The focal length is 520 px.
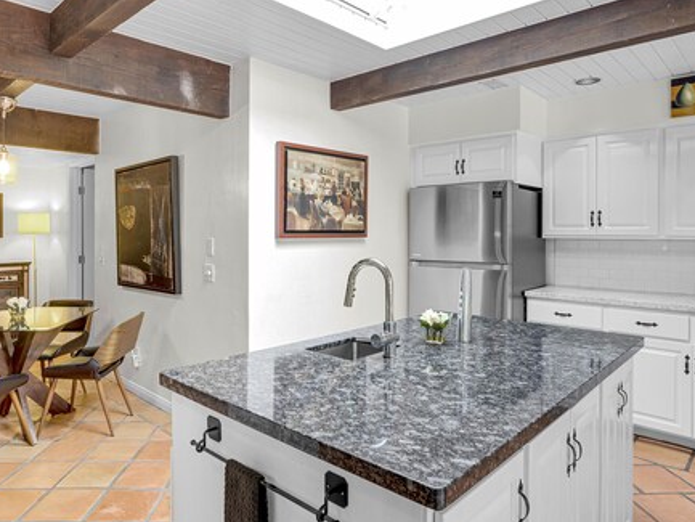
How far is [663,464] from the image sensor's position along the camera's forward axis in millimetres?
3269

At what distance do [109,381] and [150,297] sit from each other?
1142 millimetres

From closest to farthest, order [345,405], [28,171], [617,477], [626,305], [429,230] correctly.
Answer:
[345,405]
[617,477]
[626,305]
[429,230]
[28,171]

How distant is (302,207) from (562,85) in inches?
84.8

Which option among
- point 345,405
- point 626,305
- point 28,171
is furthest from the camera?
point 28,171

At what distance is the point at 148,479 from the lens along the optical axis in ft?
9.55

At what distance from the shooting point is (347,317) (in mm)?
3957

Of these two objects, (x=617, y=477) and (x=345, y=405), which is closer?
(x=345, y=405)

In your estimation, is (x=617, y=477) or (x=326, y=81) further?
(x=326, y=81)

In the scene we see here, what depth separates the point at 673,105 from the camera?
3.72 metres

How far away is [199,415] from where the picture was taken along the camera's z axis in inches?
62.1

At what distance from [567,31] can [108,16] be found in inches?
85.4

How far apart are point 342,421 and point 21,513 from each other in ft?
7.21

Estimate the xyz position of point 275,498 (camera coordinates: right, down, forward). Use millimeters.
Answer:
(-190, 617, 1344)

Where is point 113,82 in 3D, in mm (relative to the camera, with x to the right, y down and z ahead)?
(-1308, -993, 2793)

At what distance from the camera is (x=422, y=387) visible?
5.35 ft

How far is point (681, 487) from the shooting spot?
2993mm

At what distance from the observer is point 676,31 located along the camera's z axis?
7.81ft

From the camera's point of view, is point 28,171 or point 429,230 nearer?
point 429,230

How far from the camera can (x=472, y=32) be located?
9.28 ft

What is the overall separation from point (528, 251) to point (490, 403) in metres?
2.86

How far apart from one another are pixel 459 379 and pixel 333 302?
2160 mm

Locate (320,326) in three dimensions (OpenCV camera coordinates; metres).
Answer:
(-0.20, 0.47, 3.72)
